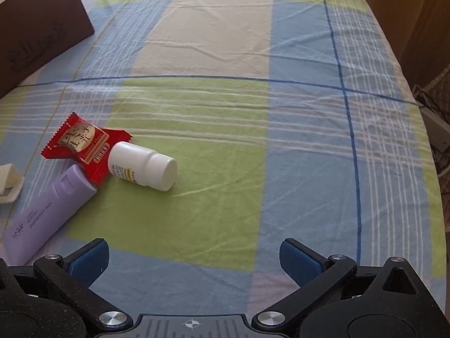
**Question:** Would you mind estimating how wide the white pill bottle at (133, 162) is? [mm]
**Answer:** It measures about 27 millimetres.

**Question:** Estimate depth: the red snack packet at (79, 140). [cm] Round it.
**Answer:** 21 centimetres, roughly.

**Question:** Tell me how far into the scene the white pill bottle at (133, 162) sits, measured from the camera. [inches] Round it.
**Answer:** It's about 8 inches away.

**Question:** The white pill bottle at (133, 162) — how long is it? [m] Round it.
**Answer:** Looks like 0.05 metres.

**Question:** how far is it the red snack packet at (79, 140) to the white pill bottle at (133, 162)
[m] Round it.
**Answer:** It's about 0.06 metres.

